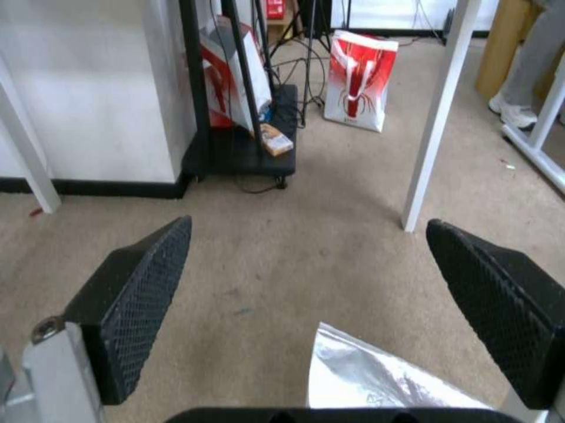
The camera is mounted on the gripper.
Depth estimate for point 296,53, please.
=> 84.5 in
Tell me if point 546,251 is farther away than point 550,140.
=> No
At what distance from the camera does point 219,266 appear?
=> 32.1 in
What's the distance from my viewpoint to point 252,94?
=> 37.4 in
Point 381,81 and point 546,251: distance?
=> 29.3 in
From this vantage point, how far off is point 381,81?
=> 48.6 in
